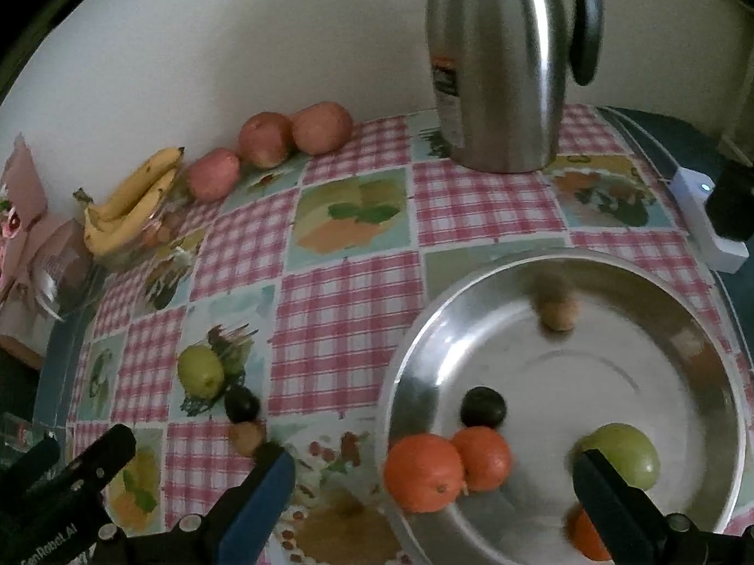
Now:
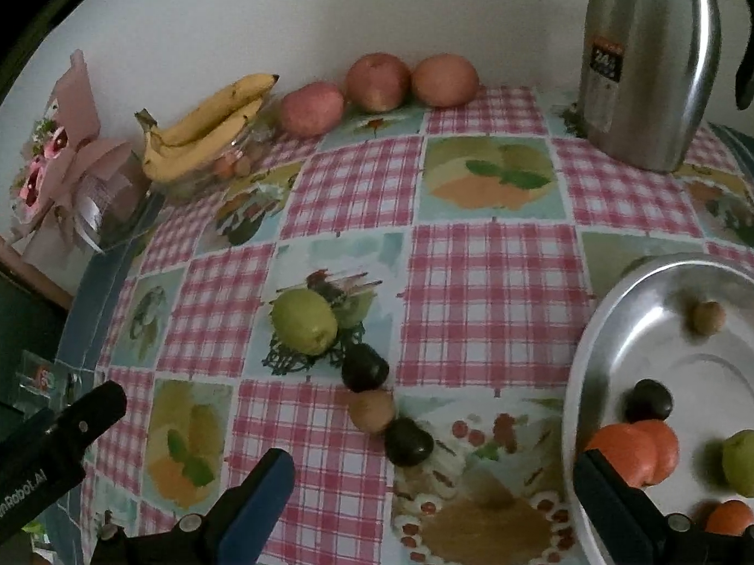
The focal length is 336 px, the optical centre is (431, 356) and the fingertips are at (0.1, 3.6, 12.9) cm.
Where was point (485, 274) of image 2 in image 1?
[334, 311]
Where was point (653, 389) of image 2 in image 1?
[482, 396]
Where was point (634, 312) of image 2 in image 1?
[467, 322]
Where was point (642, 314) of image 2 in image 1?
[480, 322]
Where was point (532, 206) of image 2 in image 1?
[380, 239]
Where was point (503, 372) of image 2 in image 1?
[346, 396]
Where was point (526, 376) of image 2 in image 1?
[365, 398]
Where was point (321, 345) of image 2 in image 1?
[212, 389]
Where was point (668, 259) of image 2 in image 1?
[504, 262]
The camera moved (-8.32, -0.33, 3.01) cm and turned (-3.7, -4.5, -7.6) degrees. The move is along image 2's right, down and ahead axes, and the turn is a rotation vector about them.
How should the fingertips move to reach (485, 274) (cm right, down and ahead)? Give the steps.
Same point in image 1: (334, 311)
Lens distortion: small
Corrected for the turn = (334, 311) rotated by (3.7, 4.5, 7.6) degrees = (369, 279)
Shift in x = 369 - 485 = -116 px
Pixels from centre = 369 - 431 = -62 px
Depth = (focal length * move right - pixels from centre * move ahead) / shift = (336 * (-8.32) - (-62) * 3.01) / (-116) = (-2795.52 - (-186.62)) / (-116) = -2608.9 / (-116) = 22.5 cm
Right of the camera: about 3.7 cm
Down from the camera: about -5.7 cm
From the fingertips = (right, down, depth) - fingertips = (3.7, -5.7, 22.5) - (0.1, 3.6, 12.9) = (3.6, -9.3, 9.6) cm
If I closed now, would that point be between the fingertips? no
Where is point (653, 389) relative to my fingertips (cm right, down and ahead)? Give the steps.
Same point in image 1: (482, 396)
Lens distortion: too large to triangulate
Depth: about 15.6 cm
Right of the camera: about 12.3 cm
Down from the camera: about 1.8 cm
From the fingertips = (right, down, depth) - fingertips = (12.3, 1.8, 15.6) - (0.1, 3.6, 12.9) = (12.2, -1.8, 2.7) cm
If I closed now, would that point be between the fingertips? no
